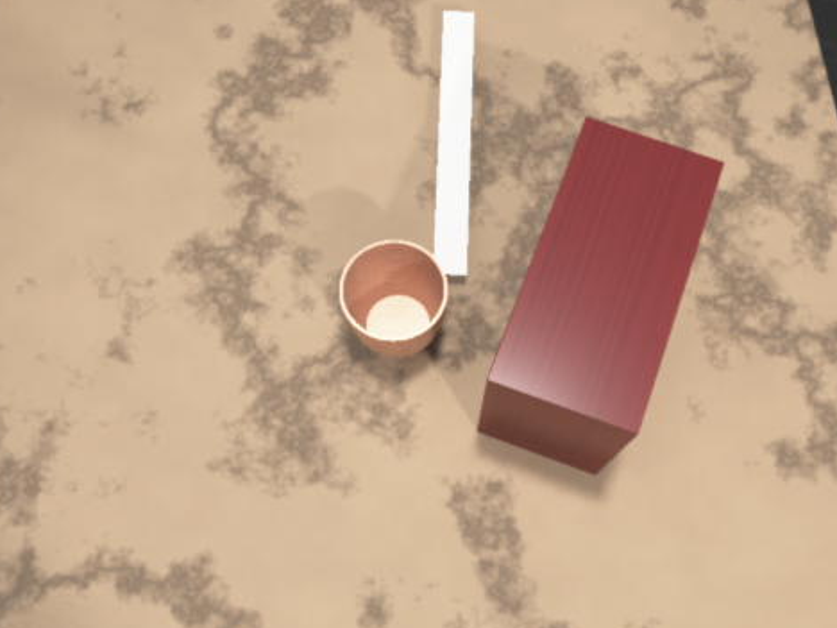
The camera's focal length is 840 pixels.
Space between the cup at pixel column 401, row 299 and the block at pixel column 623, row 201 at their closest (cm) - 3.1 cm
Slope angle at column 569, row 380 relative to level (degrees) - 0°
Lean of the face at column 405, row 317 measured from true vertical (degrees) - 90°
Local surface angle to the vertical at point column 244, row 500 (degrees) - 90°
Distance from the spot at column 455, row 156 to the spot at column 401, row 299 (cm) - 8.3 cm
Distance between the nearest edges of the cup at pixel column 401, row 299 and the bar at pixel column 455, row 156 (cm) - 1.0 cm
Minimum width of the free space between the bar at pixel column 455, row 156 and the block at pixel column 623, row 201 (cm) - 3.2 cm
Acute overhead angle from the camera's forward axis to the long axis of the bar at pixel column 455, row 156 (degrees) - 6°
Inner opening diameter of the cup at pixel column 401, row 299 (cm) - 4.6 cm
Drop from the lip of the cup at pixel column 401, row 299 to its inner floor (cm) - 4.6 cm
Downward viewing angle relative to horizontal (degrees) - 69°
